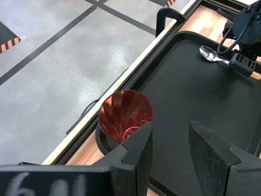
Q1. Is the cup at pixel <126, 115> less than 40 centimeters away from the gripper tips or not?
A1. yes

